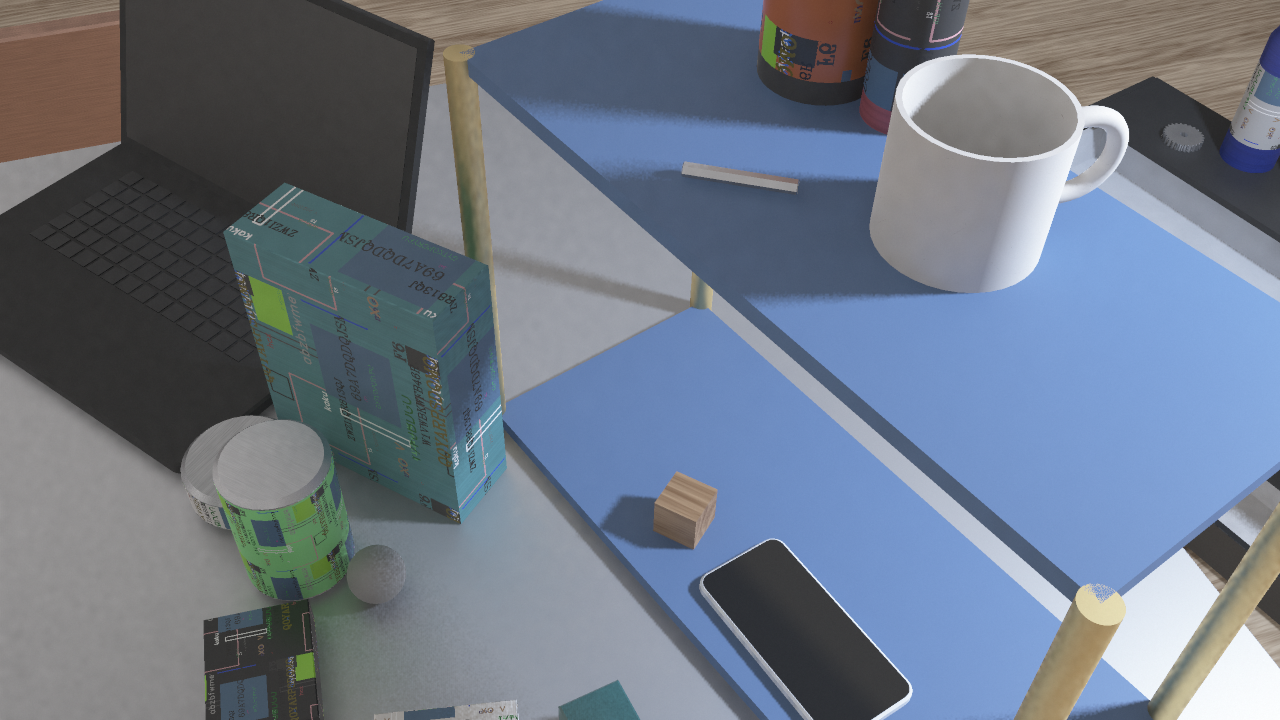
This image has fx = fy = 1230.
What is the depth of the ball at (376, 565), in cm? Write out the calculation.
Real size ~ 3.8 cm
Edges: (376, 545), (376, 603)
Apparent size = 603 - 545 = 58 px
Distance = focal length * real size / apparent size = 1230 * 3.8 / 58 = 80.6 cm
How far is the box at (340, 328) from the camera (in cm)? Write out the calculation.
Real size ~ 19.6 cm
Edges: (237, 278), (501, 408)
Apparent size = sqrt((501 - 237)**2 + (408 - 278)**2) = 294 px
Distance = focal length * real size / apparent size = 1230 * 19.6 / 294 = 82.0 cm
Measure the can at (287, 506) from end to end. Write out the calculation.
Real size ~ 12.5 cm
Edges: (257, 424), (319, 594)
Apparent size = sqrt((319 - 257)**2 + (594 - 424)**2) = 181 px
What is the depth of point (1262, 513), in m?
1.873
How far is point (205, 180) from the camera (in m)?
1.118
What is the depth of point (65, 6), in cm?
283.8
